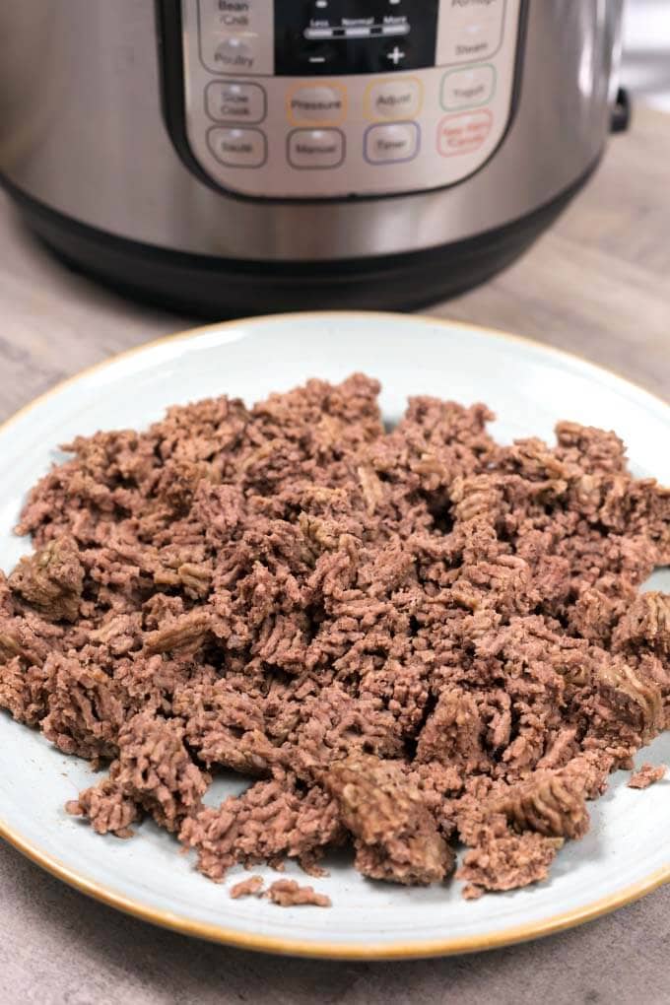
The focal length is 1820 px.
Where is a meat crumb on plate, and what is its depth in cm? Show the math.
Location: (296, 895)
Opposite edges: (267, 890), (330, 902)
Apparent span = √((330 − 267)² + (902 − 890)²) = 64 px
Physical span ≈ 2.1 cm
Distance from the camera = focal length × physical span ÷ apparent span = 1820 × 2.1 ÷ 64 = 59.7 cm
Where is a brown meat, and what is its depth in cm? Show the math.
Location: (388, 822)
Opposite edges: (344, 761), (432, 882)
Apparent span = √((432 − 344)² + (882 − 761)²) = 150 px
Physical span ≈ 4.8 cm
Distance from the camera = focal length × physical span ÷ apparent span = 1820 × 4.8 ÷ 150 = 58.2 cm
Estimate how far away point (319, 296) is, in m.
0.87
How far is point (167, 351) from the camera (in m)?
0.82
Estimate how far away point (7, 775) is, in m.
0.63
